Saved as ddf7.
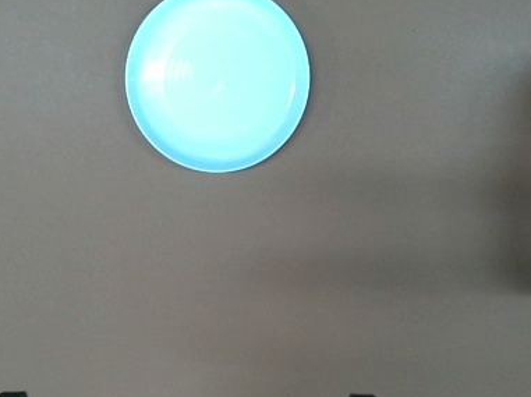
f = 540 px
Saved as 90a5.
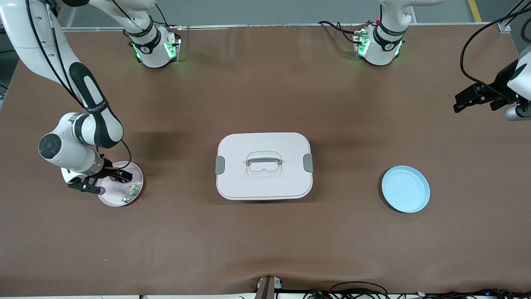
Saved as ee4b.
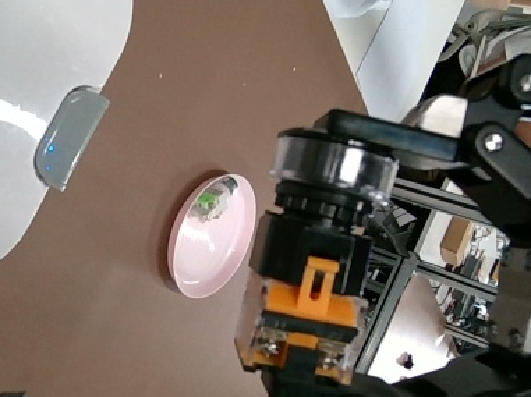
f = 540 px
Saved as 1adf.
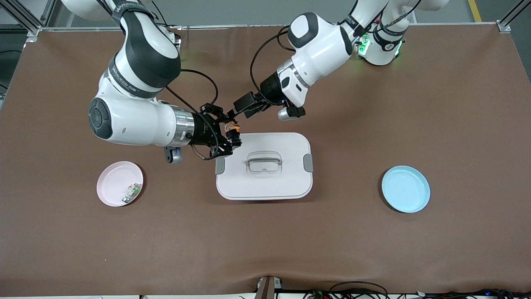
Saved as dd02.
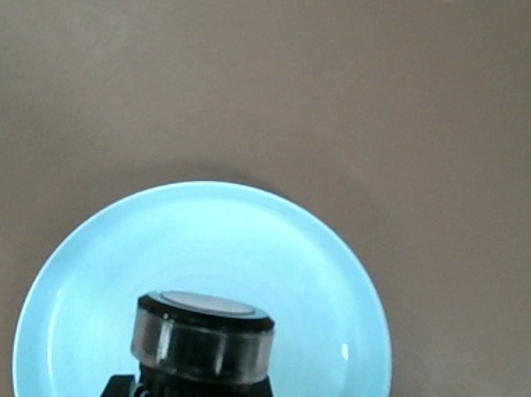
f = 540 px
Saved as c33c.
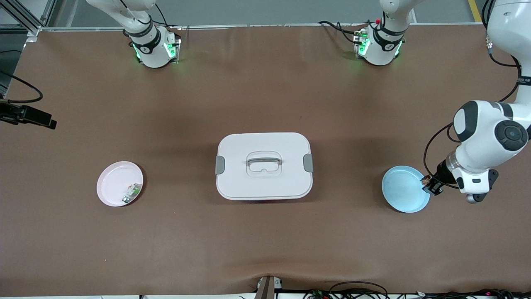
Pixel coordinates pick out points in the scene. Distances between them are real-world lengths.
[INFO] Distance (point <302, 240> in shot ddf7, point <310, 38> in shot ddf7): 21.1 centimeters
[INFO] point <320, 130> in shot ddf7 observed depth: 57.7 centimeters
